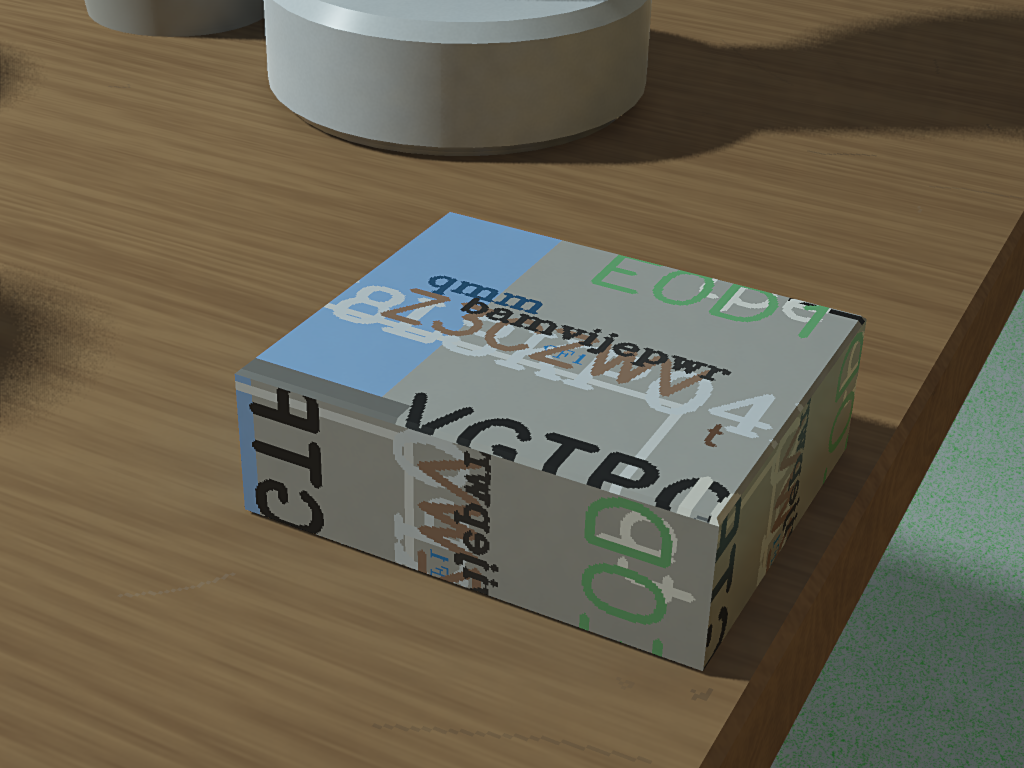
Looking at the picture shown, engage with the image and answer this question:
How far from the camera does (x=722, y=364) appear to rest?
0.269 meters

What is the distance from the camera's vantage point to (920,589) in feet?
4.120

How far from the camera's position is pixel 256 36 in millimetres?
483

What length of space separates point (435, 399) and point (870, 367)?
0.109 metres

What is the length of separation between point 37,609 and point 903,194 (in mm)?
237

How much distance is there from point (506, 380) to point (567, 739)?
6.0 cm

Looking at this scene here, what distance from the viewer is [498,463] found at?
0.808 ft

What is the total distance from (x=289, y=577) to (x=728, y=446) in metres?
0.074

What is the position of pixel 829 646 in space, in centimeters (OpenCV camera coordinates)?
(5.7, 4.7, 29.1)

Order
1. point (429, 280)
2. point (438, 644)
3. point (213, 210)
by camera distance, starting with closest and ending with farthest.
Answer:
point (438, 644) → point (429, 280) → point (213, 210)

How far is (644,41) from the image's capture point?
0.430 meters

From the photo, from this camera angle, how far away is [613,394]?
0.854ft

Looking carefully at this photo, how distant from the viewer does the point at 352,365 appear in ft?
0.873

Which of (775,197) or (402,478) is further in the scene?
(775,197)

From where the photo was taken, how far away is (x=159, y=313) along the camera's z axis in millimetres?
338

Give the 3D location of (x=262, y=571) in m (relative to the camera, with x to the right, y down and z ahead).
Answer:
(-0.041, 0.031, 0.265)

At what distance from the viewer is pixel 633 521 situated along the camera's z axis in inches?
9.41

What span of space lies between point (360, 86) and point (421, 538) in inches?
6.85

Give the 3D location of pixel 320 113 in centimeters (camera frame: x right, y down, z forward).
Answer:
(-4.9, -6.9, 41.5)

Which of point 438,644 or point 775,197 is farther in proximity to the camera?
point 775,197

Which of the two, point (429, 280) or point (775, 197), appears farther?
point (775, 197)

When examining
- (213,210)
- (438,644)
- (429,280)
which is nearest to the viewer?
(438,644)

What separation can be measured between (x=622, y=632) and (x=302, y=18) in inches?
8.42
